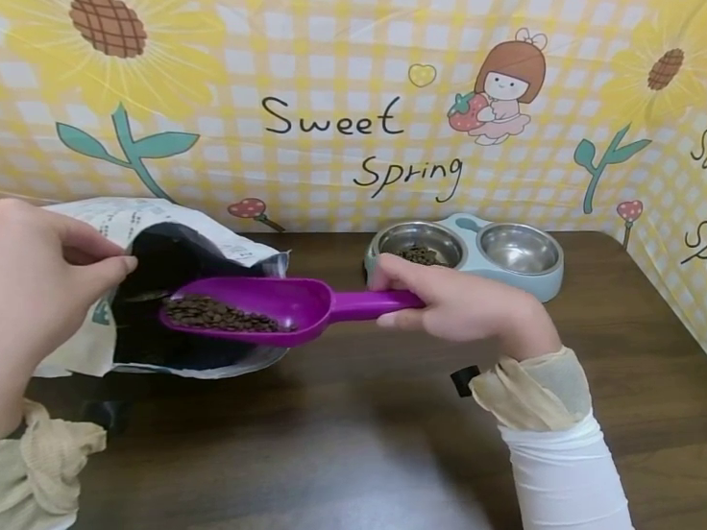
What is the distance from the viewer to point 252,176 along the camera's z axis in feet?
2.08

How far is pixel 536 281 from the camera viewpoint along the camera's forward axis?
595 millimetres

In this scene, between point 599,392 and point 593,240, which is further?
point 593,240

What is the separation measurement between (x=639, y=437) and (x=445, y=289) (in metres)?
0.35

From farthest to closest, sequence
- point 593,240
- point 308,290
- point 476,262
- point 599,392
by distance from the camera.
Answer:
point 593,240 → point 476,262 → point 599,392 → point 308,290

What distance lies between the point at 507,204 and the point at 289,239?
0.35 metres

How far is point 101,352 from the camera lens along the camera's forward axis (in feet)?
1.19

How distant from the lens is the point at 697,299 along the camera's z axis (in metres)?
0.59

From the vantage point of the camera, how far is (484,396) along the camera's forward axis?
367 millimetres

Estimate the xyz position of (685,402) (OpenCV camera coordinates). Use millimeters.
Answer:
(416, 192, 515)

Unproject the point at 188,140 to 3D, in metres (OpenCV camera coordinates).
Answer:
(-0.177, -0.151, 0.576)

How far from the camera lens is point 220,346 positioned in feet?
1.63

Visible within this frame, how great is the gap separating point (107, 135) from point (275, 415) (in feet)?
1.22

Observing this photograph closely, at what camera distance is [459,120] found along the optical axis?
60.1 centimetres

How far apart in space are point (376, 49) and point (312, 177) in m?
0.19

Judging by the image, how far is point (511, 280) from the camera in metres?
0.59

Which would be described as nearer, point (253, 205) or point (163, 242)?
point (163, 242)

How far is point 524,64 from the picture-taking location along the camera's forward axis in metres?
0.56

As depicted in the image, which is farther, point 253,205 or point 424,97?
point 253,205

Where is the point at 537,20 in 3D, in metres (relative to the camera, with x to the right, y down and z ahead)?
(0.204, -0.303, 0.514)

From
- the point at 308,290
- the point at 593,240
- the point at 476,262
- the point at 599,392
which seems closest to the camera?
the point at 308,290

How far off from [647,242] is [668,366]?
0.25m

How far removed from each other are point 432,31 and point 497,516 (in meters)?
0.55
